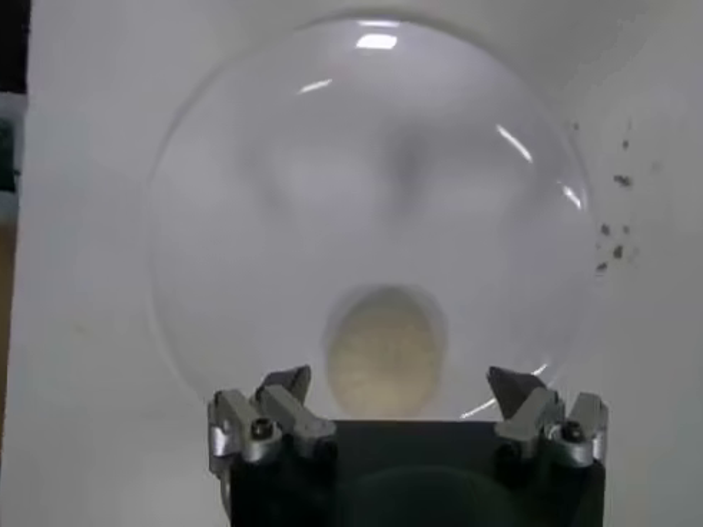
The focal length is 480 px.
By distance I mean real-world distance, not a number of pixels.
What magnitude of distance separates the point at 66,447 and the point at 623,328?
418 millimetres

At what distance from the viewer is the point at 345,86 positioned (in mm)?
336

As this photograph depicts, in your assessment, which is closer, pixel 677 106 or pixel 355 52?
pixel 355 52

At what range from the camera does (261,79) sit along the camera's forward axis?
327 millimetres

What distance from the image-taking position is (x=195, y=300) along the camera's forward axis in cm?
33.1

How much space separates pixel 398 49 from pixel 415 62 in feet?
0.05

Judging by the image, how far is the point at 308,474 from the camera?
13.8cm

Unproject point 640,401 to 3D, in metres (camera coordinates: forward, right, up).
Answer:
(0.360, 0.229, -0.109)

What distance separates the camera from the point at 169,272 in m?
0.33

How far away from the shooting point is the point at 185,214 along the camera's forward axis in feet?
1.08

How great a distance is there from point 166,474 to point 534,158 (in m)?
0.35

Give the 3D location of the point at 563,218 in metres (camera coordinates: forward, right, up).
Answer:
(0.337, 0.155, 0.033)

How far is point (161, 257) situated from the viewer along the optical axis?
32.5cm

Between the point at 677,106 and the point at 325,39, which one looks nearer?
the point at 325,39

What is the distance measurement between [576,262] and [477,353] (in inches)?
3.85

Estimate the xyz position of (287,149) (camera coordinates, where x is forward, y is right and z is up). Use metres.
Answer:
(0.339, -0.045, 0.080)

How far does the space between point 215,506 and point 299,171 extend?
247mm

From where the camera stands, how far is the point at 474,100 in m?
0.34

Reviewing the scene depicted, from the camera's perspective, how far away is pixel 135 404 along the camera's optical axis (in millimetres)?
338

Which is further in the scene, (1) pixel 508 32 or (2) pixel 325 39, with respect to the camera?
(1) pixel 508 32

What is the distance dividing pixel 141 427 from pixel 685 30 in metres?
0.51
